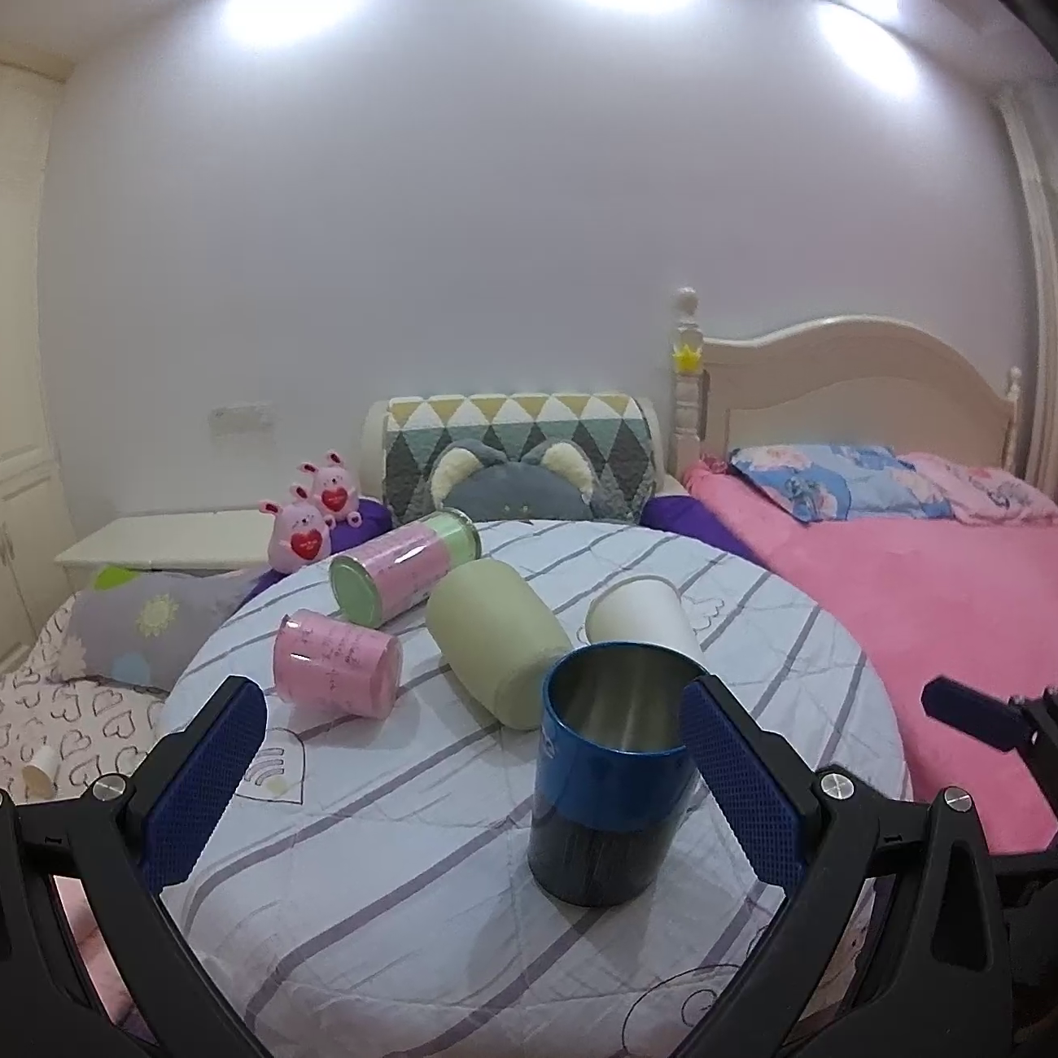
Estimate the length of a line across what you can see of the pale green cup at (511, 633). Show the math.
Actual span ≈ 7.3 cm
Endpoints: (458, 680), (545, 604)
Span in the image = √((545 − 458)² + (680 − 604)²) = 116 px
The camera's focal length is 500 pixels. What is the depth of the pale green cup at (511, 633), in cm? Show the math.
Distance from the camera = focal length × actual span ÷ span in the image = 500 × 7.3 ÷ 116 = 31.5 cm
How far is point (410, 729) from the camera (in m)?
0.29
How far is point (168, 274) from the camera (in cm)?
122.1
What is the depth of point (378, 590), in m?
0.39
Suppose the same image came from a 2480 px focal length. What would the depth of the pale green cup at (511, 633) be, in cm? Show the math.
Distance from the camera = focal length × actual span ÷ span in the image = 2480 × 7.3 ÷ 116 = 156.1 cm
